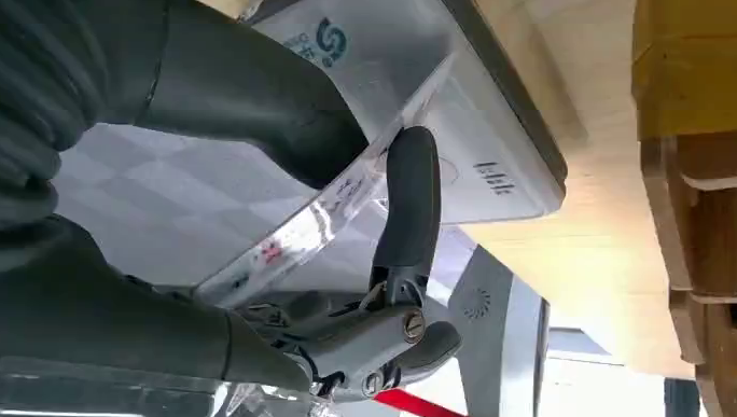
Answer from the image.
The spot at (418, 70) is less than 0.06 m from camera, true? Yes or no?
no
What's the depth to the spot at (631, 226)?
around 0.237 m
